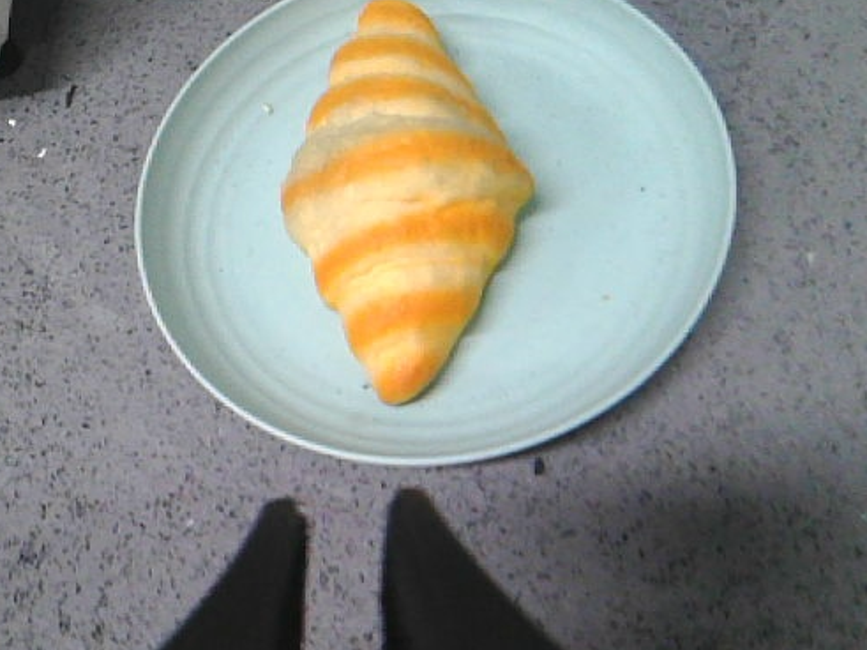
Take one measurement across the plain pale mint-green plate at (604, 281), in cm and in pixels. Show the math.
True span ≈ 19.7 cm
Edges: (138, 211), (733, 211)
Apparent span = 733 - 138 = 595 px
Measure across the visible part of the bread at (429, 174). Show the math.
True span ≈ 7.6 cm
Edges: (308, 254), (500, 129)
Apparent span = √((500 - 308)² + (254 - 129)²) = 229 px
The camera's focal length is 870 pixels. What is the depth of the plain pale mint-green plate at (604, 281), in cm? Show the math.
Depth = focal length · true span / apparent span = 870 · 19.7 / 595 = 28.8 cm
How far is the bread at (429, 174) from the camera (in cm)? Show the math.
Depth = focal length · true span / apparent span = 870 · 7.6 / 229 = 28.9 cm
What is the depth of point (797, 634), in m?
0.24
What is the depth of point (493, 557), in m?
0.26
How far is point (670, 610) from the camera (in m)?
0.25
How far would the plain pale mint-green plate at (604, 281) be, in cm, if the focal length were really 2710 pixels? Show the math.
Depth = focal length · true span / apparent span = 2710 · 19.7 / 595 = 89.7 cm
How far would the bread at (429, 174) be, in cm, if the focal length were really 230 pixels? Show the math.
Depth = focal length · true span / apparent span = 230 · 7.6 / 229 = 7.6 cm
